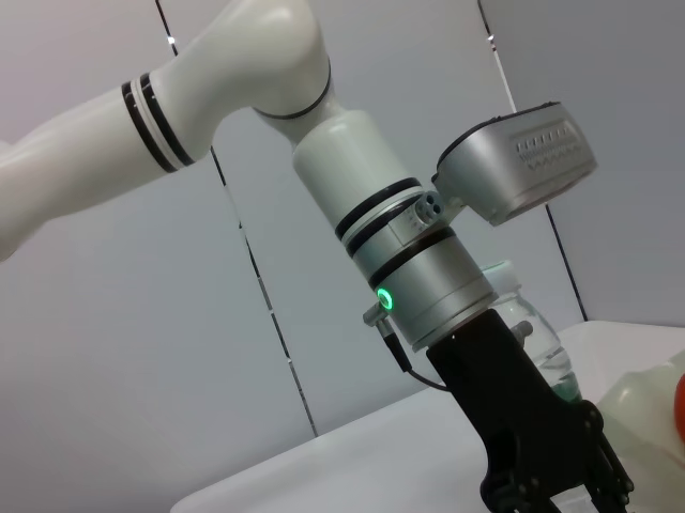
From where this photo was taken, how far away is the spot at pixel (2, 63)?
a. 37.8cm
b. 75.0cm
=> b. 75.0cm
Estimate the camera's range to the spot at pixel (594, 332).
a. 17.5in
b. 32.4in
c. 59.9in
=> b. 32.4in
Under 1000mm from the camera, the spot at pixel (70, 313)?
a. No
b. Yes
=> b. Yes
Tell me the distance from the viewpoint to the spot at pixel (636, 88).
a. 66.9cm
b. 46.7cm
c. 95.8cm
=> a. 66.9cm
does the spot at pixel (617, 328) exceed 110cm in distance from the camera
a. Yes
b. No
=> b. No
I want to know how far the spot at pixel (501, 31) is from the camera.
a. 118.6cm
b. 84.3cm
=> b. 84.3cm
